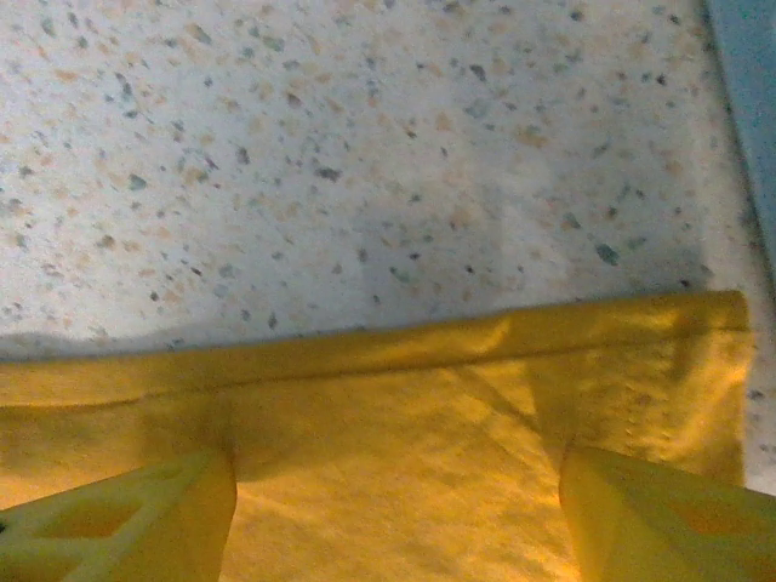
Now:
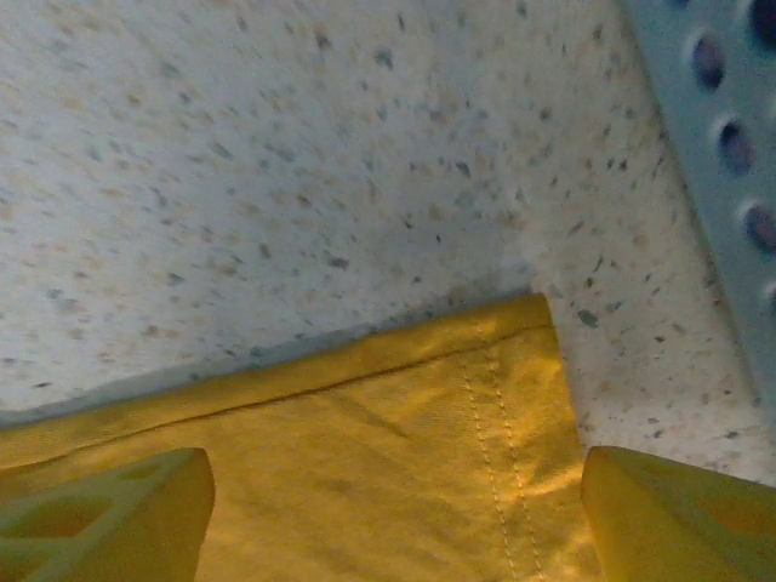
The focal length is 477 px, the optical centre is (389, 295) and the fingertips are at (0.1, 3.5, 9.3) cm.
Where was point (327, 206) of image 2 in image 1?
[319, 107]
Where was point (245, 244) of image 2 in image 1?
[220, 145]
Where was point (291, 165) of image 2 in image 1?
[280, 56]
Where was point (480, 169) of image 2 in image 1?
[499, 72]
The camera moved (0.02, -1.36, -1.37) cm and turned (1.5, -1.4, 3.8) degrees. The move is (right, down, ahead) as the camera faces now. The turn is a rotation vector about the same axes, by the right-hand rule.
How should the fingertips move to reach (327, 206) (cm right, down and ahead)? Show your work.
Match in image 1: (319, 107)
Lens distortion: small
Corrected for the turn = (319, 107) rotated by (-1.5, 1.4, -3.8) degrees = (320, 126)
Shift in y = 126 − 206 = -80 px
Pixels from centre = 126 − 295 = -169 px
Depth = (focal length × move down − pixels from centre × move ahead) ÷ shift = (477 × (-1.36) − (-169) × (-1.37)) ÷ (-80) = (-648.72 − 231.53) ÷ (-80) = -880.25 ÷ (-80) = 11.0 cm
Right of the camera = (x − centre x) × depth ÷ focal length = (327 − 389) × 11.0 ÷ 477 = -1.4 cm
Down from the camera = (y − centre y) × depth ÷ focal length = (206 − 295) × 11.0 ÷ 477 = -2.1 cm
From the fingertips = (right, down, depth) − fingertips = (-1.4, -2.1, 11.0) − (0.1, 3.5, 9.3) = (-1.5, -5.6, 1.7) cm
Would closing now pinch that exact spot? no
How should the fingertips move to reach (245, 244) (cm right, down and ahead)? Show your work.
Match in image 1: (220, 145)
Lens distortion: small
Corrected for the turn = (220, 145) rotated by (-1.5, 1.4, -3.8) degrees = (225, 171)
Shift in y = 171 − 244 = -73 px
Pixels from centre = 171 − 295 = -124 px
Depth = (focal length × move down − pixels from centre × move ahead) ÷ shift = (477 × (-1.36) − (-124) × (-1.37)) ÷ (-73) = (-648.72 − 169.88) ÷ (-73) = -818.6 ÷ (-73) = 11.2 cm
Right of the camera = (x − centre x) × depth ÷ focal length = (245 − 389) × 11.2 ÷ 477 = -3.4 cm
Down from the camera = (y − centre y) × depth ÷ focal length = (244 − 295) × 11.2 ÷ 477 = -1.2 cm
From the fingertips = (right, down, depth) − fingertips = (-3.4, -1.2, 11.2) − (0.1, 3.5, 9.3) = (-3.5, -4.7, 1.9) cm
Would closing now pinch that exact spot? no
